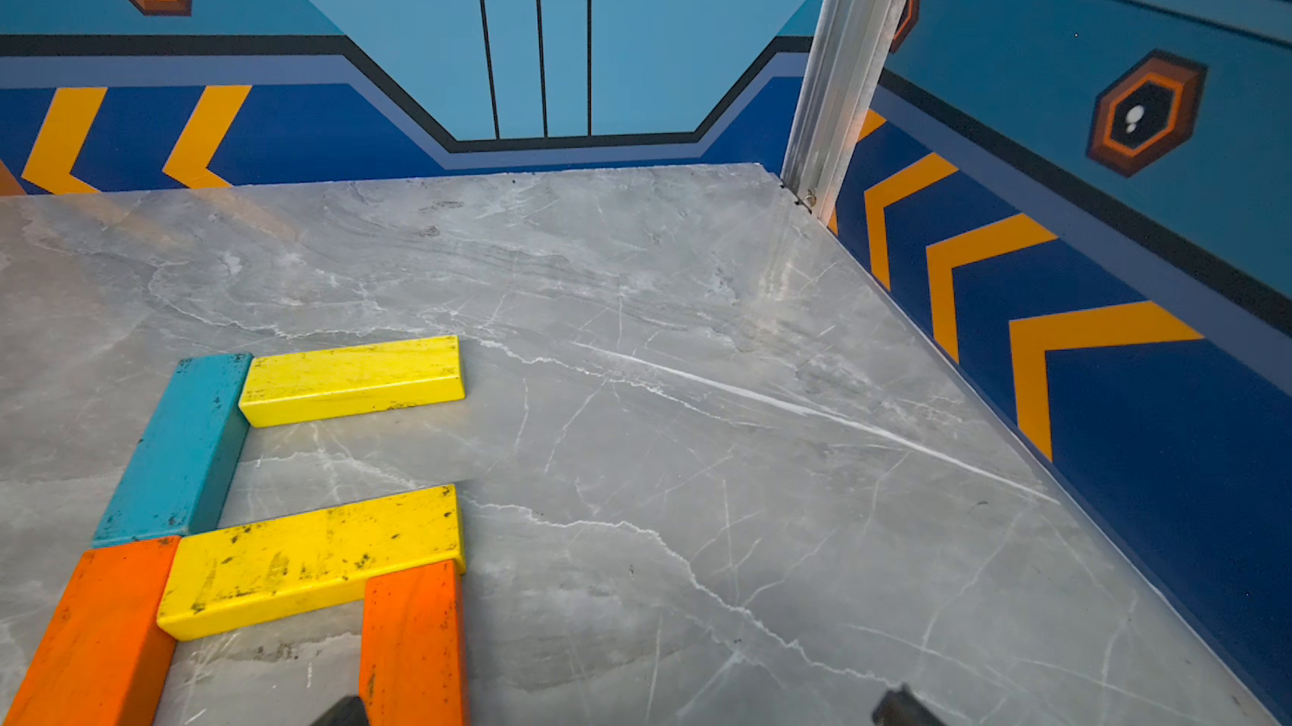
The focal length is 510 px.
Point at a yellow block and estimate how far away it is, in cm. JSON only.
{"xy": [281, 568], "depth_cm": 16.7}
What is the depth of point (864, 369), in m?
0.274
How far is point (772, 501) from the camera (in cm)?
21.6
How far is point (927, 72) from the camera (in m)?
0.345
